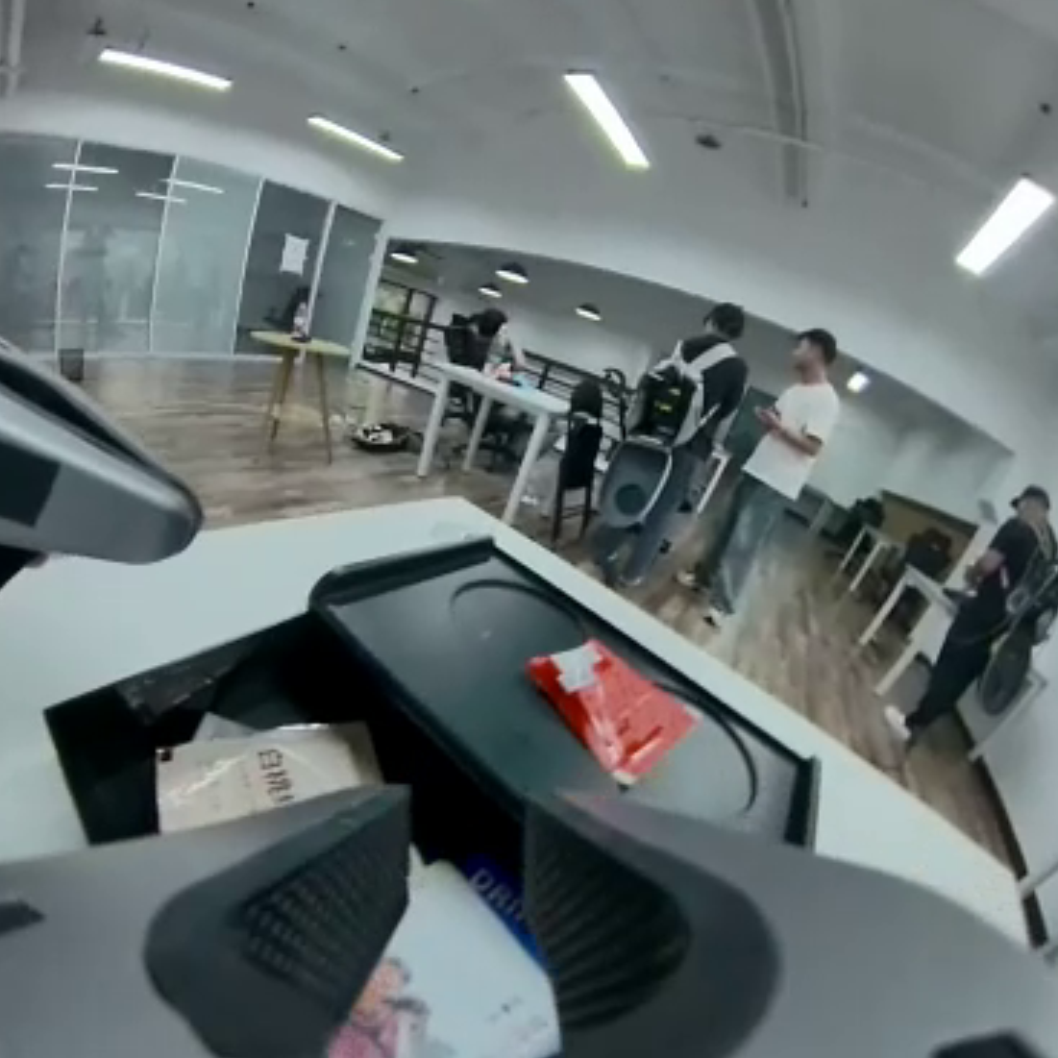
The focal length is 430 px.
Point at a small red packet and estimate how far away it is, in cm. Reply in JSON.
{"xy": [624, 716], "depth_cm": 18.0}
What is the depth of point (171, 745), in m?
0.17
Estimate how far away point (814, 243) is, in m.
2.63
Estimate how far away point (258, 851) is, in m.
0.06
